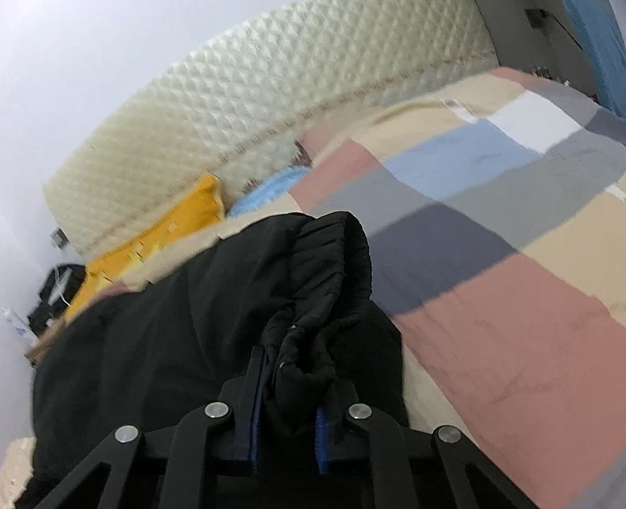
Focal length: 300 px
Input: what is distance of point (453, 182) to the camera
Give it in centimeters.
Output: 43 centimeters from the camera.
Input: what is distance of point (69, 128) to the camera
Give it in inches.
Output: It's 30 inches away.
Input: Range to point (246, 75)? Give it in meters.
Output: The depth is 0.72 meters.
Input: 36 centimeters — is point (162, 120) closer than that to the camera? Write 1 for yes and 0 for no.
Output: 0
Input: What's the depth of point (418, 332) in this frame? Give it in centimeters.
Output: About 26 centimeters from the camera.
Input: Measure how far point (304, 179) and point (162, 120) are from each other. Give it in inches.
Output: They're about 20 inches apart.
